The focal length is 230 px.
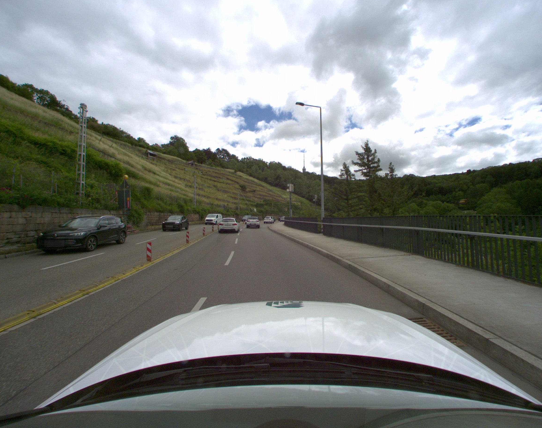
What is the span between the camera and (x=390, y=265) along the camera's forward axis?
19.5 feet

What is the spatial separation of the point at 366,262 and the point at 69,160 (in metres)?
25.1

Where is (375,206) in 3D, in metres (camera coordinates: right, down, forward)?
(9.56, -0.70, 20.15)

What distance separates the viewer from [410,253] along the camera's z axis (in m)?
7.41

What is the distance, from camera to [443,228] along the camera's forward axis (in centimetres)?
626

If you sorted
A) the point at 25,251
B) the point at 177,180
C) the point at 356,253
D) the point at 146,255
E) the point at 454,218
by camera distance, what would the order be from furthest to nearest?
the point at 177,180
the point at 25,251
the point at 146,255
the point at 356,253
the point at 454,218

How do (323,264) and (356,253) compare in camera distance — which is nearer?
(323,264)

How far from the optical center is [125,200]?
19459 millimetres

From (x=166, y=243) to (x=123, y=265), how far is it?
594cm

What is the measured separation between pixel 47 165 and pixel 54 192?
19.3 feet

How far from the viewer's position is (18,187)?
462 inches

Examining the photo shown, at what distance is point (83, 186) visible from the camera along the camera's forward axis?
15.8 metres

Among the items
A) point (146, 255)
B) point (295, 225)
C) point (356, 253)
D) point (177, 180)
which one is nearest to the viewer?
point (356, 253)

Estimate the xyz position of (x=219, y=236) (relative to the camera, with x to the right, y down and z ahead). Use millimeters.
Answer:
(-3954, 1745, 18018)

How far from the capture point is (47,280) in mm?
6189

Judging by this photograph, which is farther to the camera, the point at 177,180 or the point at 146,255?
the point at 177,180

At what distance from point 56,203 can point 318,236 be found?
48.7ft

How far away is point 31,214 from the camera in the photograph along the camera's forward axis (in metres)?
11.1

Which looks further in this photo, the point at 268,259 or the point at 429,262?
the point at 268,259

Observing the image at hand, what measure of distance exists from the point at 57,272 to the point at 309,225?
16428 millimetres

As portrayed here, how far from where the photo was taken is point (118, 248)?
39.7 feet

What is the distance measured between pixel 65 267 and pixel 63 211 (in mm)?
7419

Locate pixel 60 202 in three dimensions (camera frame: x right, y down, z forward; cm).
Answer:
(-1149, -60, 1298)
